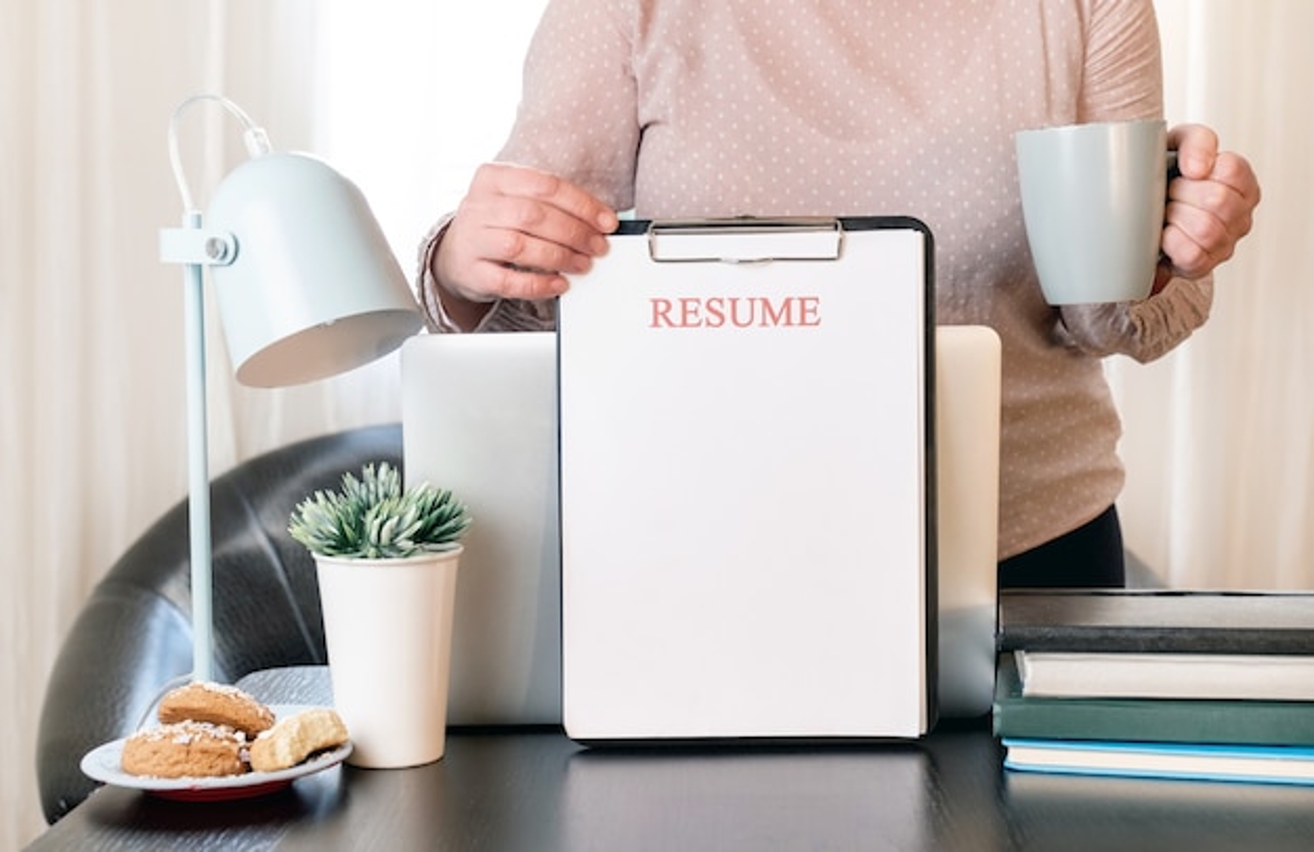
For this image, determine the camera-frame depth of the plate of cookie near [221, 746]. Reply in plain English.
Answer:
The distance from the camera to the plate of cookie near [221, 746] is 1.54m.
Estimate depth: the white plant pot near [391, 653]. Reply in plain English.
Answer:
The white plant pot near [391, 653] sits 1.59m from the camera.
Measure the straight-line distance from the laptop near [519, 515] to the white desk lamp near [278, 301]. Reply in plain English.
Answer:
In the real scene, the laptop near [519, 515] and the white desk lamp near [278, 301] are separated by 0.21m, point to point.
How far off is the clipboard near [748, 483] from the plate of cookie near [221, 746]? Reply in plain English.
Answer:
distance from the plate of cookie near [221, 746] to the clipboard near [748, 483] is roughly 0.35m
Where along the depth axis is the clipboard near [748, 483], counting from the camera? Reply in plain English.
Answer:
From the look of it, the clipboard near [748, 483] is 1.63m from the camera.
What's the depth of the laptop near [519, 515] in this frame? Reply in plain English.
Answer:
In camera coordinates, the laptop near [519, 515] has a depth of 1.68m.
